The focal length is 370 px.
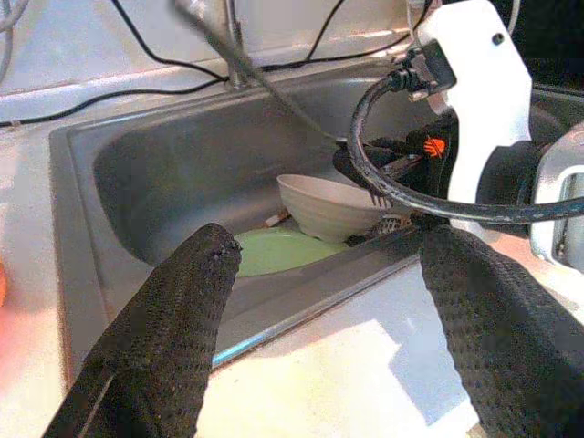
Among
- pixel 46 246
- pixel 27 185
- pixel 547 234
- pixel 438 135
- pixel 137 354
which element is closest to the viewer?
pixel 137 354

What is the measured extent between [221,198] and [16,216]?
0.286 m

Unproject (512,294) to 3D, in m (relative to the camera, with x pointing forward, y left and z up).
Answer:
(0.068, -0.040, -0.014)

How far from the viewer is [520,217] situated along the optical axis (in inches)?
4.84

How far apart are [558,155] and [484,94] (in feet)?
0.141

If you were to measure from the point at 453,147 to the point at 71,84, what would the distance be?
50.6 centimetres

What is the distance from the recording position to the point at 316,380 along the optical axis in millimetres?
155

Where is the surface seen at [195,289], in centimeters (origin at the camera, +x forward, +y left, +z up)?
(7.6, 2.1, -1.4)

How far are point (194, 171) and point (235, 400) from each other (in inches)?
15.93

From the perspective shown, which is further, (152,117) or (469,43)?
(152,117)

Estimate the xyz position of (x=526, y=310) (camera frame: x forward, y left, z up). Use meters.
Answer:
(0.064, -0.040, -0.016)

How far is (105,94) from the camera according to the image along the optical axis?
1.636 ft

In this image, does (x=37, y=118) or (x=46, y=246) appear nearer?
(x=46, y=246)

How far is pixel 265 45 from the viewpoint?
60.3 centimetres

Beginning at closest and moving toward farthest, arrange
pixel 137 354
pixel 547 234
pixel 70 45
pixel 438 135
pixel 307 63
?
1. pixel 137 354
2. pixel 547 234
3. pixel 438 135
4. pixel 70 45
5. pixel 307 63

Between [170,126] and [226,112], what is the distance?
0.081 m

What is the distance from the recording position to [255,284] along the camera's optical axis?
20.0 cm

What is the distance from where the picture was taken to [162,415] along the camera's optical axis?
0.199 ft

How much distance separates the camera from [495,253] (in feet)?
0.266

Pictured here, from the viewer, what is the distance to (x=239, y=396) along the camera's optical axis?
0.492ft

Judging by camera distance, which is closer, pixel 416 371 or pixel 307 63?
pixel 416 371

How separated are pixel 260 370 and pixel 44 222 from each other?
22.3cm

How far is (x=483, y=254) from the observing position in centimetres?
8.1
